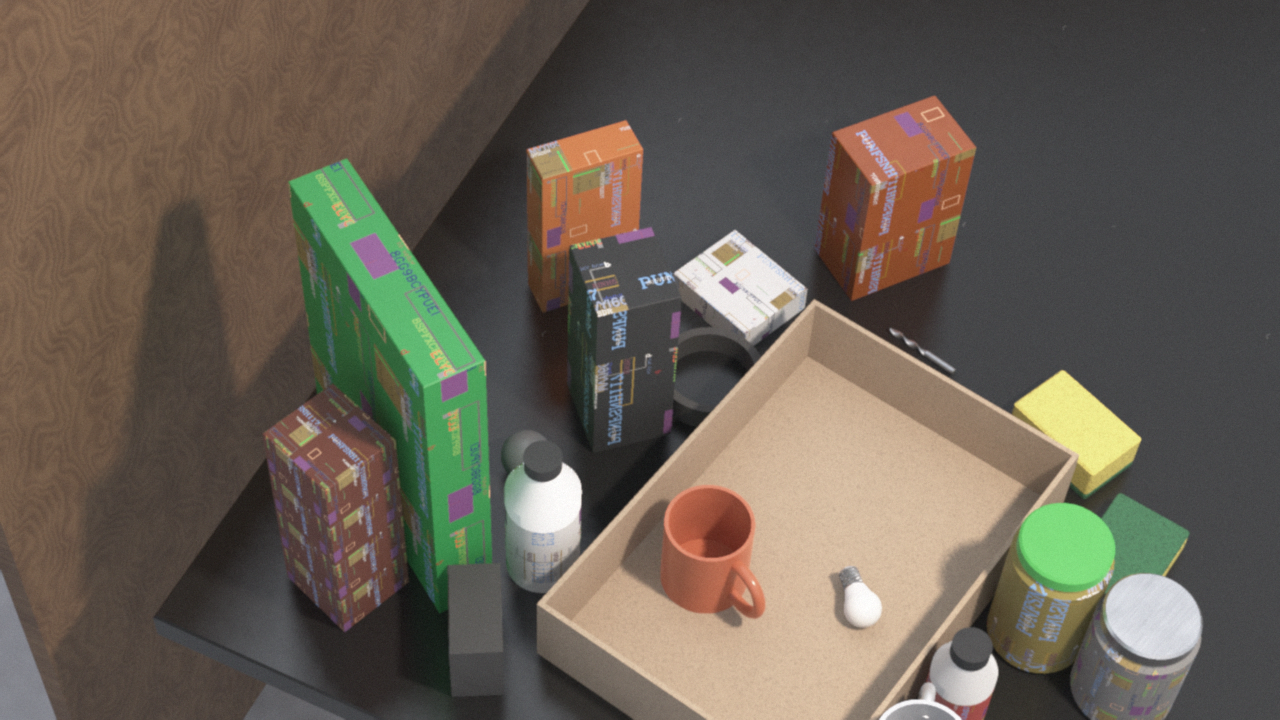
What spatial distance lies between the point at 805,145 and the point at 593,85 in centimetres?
21.4

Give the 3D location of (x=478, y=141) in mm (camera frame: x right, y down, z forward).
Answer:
(-177, -239, 2406)

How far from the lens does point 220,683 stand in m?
2.287

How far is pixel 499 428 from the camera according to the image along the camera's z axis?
73.57 inches

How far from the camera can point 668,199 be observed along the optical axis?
2031mm

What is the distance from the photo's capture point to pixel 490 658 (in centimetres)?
166.8

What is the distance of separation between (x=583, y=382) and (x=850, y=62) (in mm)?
513

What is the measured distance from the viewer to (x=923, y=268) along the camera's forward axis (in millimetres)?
1982

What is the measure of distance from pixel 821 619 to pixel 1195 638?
29.7 cm

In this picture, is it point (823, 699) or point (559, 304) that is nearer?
point (823, 699)

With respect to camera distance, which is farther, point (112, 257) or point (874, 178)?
point (874, 178)

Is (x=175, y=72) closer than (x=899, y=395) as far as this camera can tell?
Yes

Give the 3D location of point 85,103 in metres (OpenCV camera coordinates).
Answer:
(-0.404, -0.187, 1.601)

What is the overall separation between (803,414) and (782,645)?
0.228 m

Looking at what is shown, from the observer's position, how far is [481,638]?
1.667 metres

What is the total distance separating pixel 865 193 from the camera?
73.19 inches

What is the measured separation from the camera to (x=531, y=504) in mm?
1684
